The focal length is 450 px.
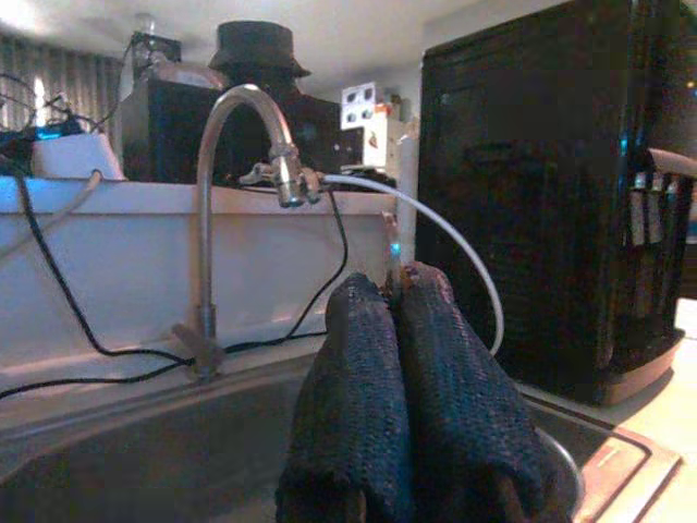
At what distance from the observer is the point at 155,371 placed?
53.7cm

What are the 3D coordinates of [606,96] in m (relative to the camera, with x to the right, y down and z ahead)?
(0.258, -0.170, 0.443)

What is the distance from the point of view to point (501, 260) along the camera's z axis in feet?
1.824

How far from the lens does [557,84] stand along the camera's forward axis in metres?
0.479

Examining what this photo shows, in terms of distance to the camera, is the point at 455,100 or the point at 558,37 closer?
the point at 558,37

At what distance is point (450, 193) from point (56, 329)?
19.83 inches

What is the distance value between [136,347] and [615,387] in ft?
1.823

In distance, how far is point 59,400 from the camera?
47.1cm

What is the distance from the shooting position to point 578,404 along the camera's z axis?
0.512 meters

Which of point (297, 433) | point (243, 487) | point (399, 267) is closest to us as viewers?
point (297, 433)

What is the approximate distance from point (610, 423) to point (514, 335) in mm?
138

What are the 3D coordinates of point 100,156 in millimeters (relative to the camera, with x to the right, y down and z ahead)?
(-255, -110, 446)

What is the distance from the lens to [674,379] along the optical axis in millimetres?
585

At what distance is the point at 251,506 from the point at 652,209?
610 mm

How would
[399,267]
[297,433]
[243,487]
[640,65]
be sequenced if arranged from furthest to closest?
1. [243,487]
2. [640,65]
3. [399,267]
4. [297,433]

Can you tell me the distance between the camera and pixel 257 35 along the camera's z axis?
2.276 feet

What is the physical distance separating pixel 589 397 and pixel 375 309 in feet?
1.711

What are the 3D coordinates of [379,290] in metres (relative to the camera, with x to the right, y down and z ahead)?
(0.006, 0.006, 0.093)

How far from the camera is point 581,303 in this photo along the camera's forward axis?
1.611 feet

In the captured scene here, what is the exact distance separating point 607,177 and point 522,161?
0.096m

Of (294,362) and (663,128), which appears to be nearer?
(663,128)

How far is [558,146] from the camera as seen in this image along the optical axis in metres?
0.487
